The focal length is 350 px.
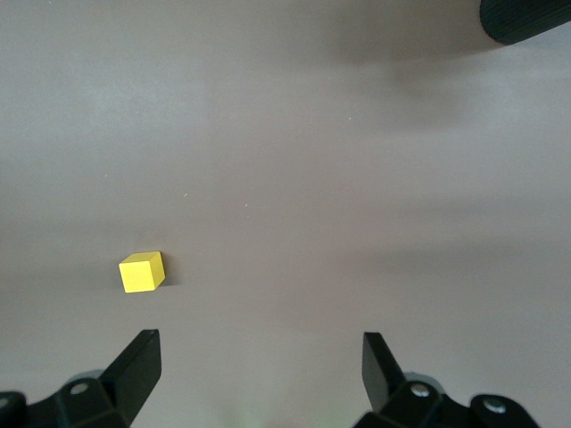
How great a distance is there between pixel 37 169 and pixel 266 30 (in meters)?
0.422

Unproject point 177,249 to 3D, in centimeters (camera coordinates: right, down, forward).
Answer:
(-18.3, 5.7, 57.6)

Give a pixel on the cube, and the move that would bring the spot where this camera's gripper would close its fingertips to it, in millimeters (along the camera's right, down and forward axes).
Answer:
(143, 271), offset (-213, 27, 369)

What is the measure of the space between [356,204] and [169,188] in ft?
0.984

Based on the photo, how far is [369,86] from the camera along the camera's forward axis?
512 mm

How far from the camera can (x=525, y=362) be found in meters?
0.613

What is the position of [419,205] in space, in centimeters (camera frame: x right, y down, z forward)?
(21.1, -1.6, 55.2)

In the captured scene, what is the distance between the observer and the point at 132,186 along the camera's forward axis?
0.553 m

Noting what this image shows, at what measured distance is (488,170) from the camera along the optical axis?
53.7 centimetres

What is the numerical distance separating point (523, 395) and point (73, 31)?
967mm

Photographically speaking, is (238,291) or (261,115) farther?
(238,291)

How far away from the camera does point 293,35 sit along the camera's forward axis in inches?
19.59

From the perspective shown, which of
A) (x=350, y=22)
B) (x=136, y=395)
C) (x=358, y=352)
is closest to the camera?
(x=136, y=395)

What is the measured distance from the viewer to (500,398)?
10.0cm

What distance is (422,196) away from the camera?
1.799ft

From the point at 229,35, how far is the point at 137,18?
0.443 feet

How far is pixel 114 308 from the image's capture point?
60.5 cm

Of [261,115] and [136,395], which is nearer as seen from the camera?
[136,395]
